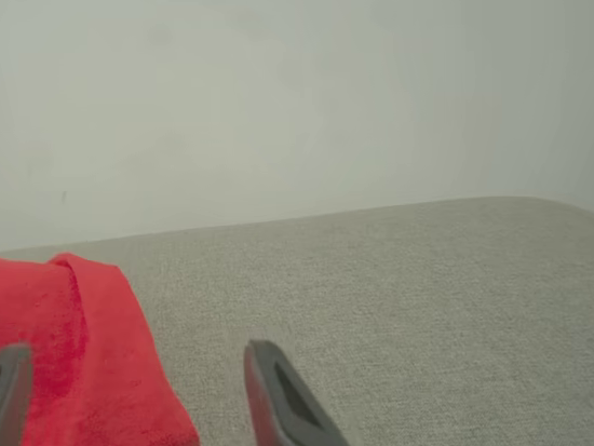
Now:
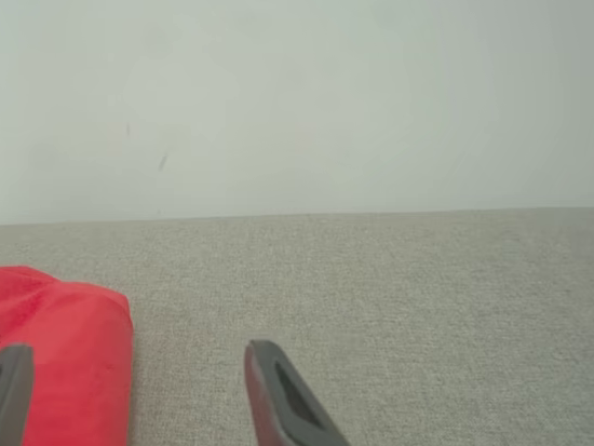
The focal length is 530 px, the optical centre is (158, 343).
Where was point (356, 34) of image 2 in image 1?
[214, 75]
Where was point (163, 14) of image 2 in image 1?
[46, 67]
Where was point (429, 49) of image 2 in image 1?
[276, 84]
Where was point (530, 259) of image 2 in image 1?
[352, 245]
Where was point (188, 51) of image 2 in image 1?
[72, 98]
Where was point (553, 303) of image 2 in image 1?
[362, 276]
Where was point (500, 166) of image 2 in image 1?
[351, 178]
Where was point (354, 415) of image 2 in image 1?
[197, 371]
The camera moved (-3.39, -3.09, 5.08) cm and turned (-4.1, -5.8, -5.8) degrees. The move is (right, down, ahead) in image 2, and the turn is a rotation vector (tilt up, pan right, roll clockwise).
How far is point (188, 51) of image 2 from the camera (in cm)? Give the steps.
In image 1: (72, 98)
Lens distortion: small
Corrected for the turn = (72, 98) rotated by (4.1, 5.8, 5.8) degrees = (152, 48)
Parallax in x = 152 - 188 = -36 px
Pixels from centre = 152 - 158 = -6 px
Depth = (focal length * move right - pixels from centre * move ahead) / parallax = (530 * (-3.39) - (-6) * 5.08) / (-36) = (-1796.7 - (-30.48)) / (-36) = -1766.22 / (-36) = 49.1 cm
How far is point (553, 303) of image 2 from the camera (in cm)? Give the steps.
In image 1: (362, 276)
Lens distortion: too large to triangulate
Depth ~ 26.3 cm
